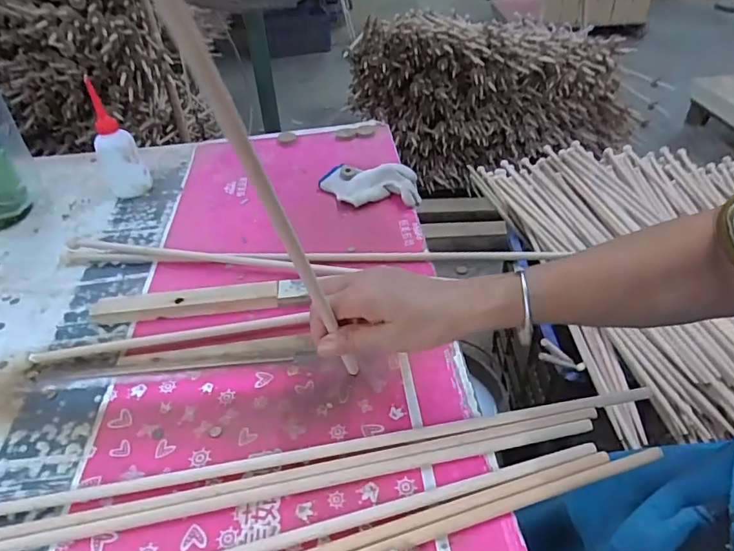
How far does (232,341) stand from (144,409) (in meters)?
0.108

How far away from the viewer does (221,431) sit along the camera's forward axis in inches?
17.90

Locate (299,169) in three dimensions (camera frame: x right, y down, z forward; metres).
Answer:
(-0.112, -0.174, 0.824)

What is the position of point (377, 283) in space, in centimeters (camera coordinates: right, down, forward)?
(0.9, 0.7, 40.3)

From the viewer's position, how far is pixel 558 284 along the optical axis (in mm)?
385

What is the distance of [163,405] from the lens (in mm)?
481

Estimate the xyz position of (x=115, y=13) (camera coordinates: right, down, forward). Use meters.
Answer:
(-0.620, -0.645, 1.235)

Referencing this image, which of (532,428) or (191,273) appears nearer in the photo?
(532,428)

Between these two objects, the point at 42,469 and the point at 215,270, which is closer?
the point at 42,469

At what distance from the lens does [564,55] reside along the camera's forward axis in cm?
154.6

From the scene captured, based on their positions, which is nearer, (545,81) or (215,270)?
(215,270)

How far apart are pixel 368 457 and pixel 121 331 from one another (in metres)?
0.324

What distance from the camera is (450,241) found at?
158.4cm

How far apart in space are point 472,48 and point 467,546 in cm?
142.6

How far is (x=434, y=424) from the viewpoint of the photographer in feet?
1.444

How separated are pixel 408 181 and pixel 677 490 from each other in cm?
51.5

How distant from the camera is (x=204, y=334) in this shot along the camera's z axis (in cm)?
54.4

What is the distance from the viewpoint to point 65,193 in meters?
0.815

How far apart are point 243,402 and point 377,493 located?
0.158m

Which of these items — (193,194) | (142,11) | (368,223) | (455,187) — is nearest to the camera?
(368,223)

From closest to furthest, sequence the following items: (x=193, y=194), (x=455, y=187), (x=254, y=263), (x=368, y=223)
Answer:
(x=254, y=263), (x=368, y=223), (x=193, y=194), (x=455, y=187)

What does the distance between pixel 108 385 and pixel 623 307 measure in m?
0.483

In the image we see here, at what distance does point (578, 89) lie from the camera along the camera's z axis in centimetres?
156.5
